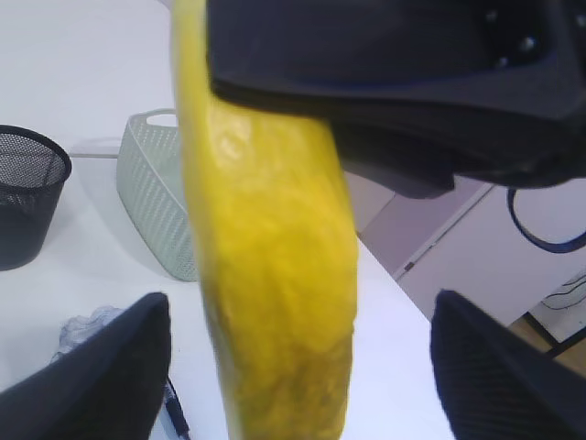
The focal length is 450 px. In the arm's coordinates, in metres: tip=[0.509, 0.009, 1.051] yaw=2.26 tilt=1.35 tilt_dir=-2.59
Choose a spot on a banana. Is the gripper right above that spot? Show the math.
Banana: pixel (276, 276)
Where the gripper would land: (301, 323)
Offset right in the image: about -0.022 m
Offset up in the image: about -0.014 m (measured parallel to the ground, though from here the point appears above the landing spot)
Image right, in the arm's axes = (cos(yaw), sin(yaw)) = (cos(2.26), sin(2.26)) = (-0.636, 0.772)
Image up, in the arm's axes = (-sin(yaw), cos(yaw)) = (-0.772, -0.636)
Move = offset right * image right + offset up * image up = -0.022 * (-0.636, 0.772) + (-0.014) * (-0.772, -0.636) = (0.025, -0.008) m
Goal = tip + move = (0.509, 0.009) + (0.025, -0.008) = (0.534, 0.001) m
Length of the move = sqrt(0.025^2 + (-0.008)^2) = 0.026 m
Lined up (within 0.02 m)? 0.026 >= 0.02, so no
